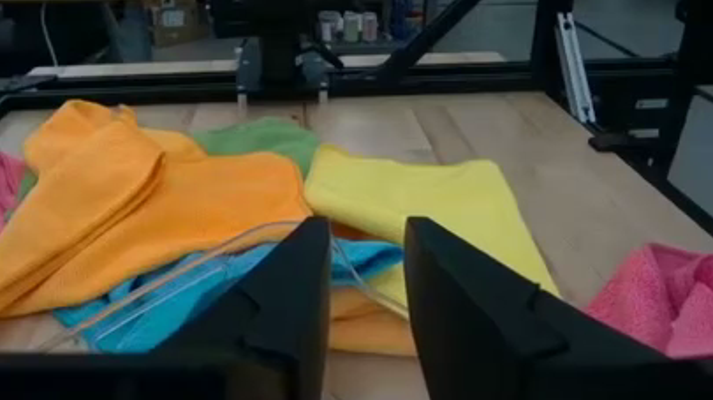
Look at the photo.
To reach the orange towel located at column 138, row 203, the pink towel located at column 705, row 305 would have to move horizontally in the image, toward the left.
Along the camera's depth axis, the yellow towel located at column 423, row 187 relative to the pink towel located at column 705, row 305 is farther.
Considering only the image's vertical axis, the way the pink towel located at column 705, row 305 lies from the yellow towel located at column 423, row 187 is down.
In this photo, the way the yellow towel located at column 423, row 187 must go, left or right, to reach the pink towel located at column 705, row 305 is right.
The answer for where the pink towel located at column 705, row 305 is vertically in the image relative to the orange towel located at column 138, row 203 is down.
